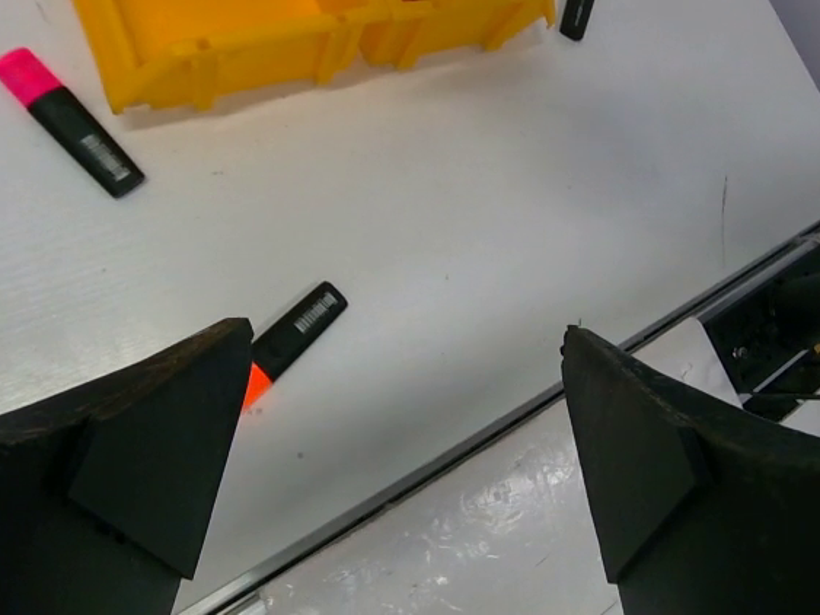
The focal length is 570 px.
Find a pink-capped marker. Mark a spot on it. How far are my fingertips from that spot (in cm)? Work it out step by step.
Where the fingertips would meet: at (403, 334), depth ≈ 14.9 cm
Pink-capped marker: at (24, 75), depth ≈ 34.2 cm
Ahead = object depth − fingertip depth = 34.2 − 14.9 = 19.3 cm
Right of the fingertips ≈ -23.8 cm
Down from the fingertips ≈ -13.5 cm
Total distance = √(ahead² + right² + down²) = √(19.3² + (-23.8)² + (-13.5)²) = 33.5 cm
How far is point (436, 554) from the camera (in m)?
0.371
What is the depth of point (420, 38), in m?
0.416
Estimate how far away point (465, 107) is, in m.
0.472
